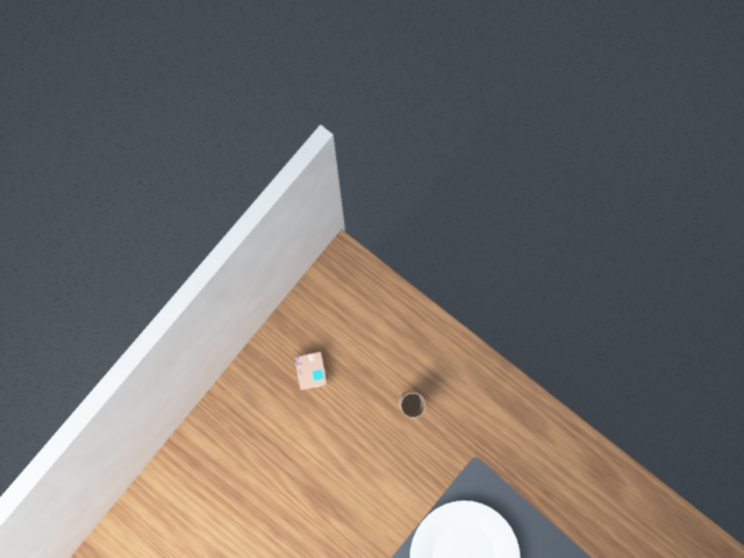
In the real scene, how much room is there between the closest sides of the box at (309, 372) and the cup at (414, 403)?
15cm

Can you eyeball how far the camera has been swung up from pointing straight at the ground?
8°

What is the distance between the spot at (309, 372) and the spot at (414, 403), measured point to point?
22cm

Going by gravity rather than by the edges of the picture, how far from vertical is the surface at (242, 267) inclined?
0°

